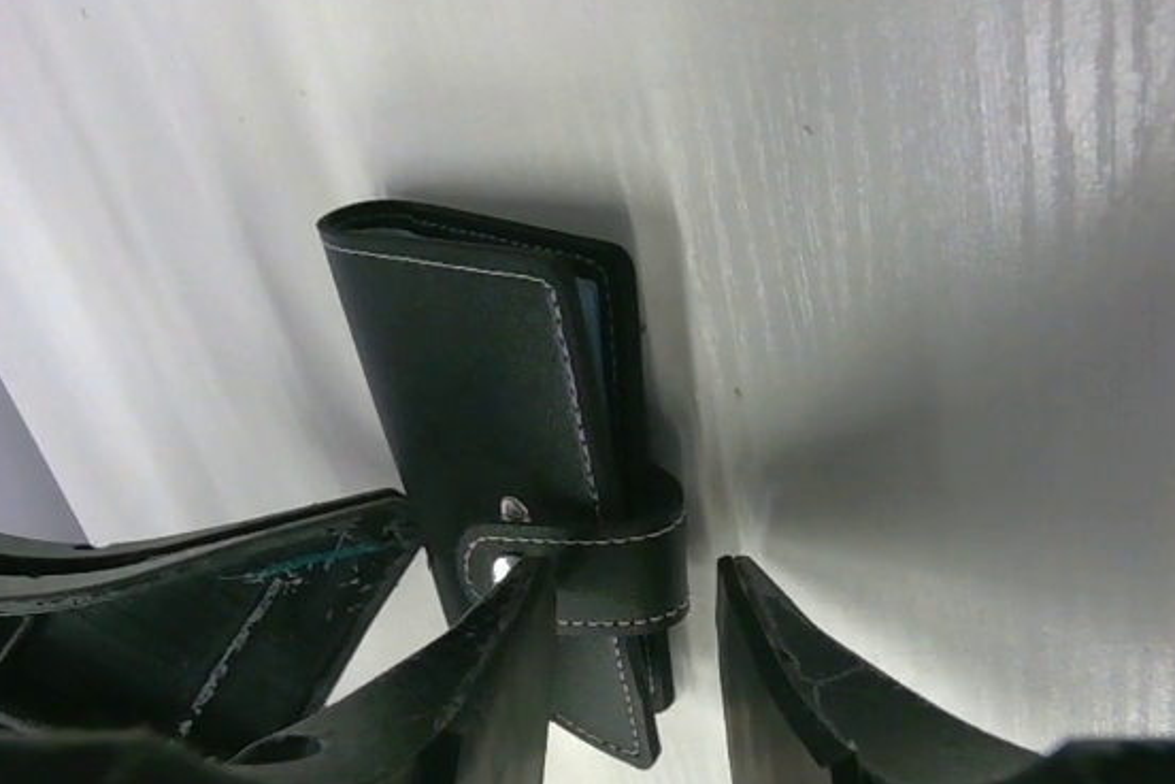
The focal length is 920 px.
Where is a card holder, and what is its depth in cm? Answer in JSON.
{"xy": [492, 309], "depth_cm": 15.2}
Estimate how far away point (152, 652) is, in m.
0.205
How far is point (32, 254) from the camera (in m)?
0.419
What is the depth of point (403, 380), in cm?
18.2
